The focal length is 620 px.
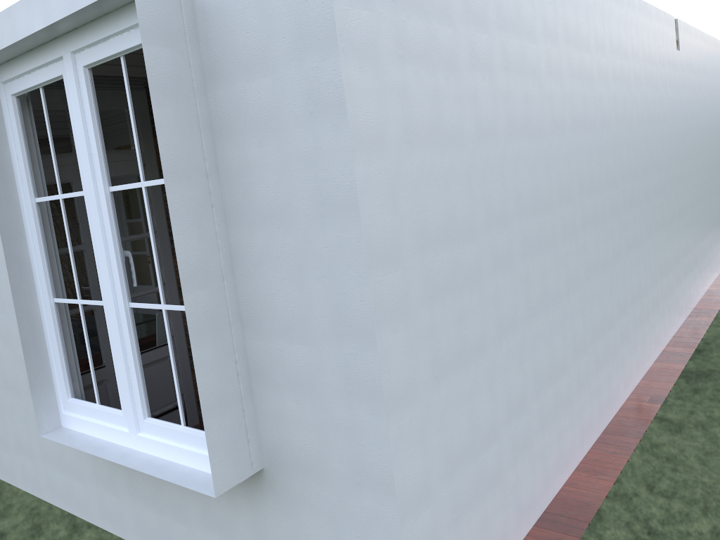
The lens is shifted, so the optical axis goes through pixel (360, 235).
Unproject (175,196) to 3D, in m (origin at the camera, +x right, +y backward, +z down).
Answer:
(-0.70, -2.37, -0.15)

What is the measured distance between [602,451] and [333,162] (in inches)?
109

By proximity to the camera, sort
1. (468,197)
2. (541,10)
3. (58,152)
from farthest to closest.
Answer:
(58,152)
(541,10)
(468,197)

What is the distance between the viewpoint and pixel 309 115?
2191mm

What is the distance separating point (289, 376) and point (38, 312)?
176 centimetres

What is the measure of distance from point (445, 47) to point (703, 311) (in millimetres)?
5165

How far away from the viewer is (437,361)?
98.0 inches

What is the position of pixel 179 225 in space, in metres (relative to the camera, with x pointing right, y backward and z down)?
(-0.69, -2.38, -0.04)

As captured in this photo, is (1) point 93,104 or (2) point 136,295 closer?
(1) point 93,104

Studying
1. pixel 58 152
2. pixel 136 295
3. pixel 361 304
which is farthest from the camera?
pixel 58 152

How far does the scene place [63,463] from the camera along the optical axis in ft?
12.7

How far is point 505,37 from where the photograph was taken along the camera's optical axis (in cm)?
310

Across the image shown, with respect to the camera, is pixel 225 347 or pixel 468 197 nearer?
pixel 225 347

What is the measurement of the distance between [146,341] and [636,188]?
4010mm

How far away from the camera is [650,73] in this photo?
542 cm

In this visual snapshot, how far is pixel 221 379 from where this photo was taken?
98.9 inches

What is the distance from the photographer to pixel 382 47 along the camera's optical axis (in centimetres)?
227

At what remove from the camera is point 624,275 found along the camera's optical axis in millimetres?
4570

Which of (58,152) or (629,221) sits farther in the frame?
(58,152)

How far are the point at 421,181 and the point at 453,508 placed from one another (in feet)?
4.39

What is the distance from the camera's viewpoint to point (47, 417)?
3434mm

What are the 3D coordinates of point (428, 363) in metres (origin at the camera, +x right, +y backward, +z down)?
(0.27, -2.43, 0.50)

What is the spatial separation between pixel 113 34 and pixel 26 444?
299cm
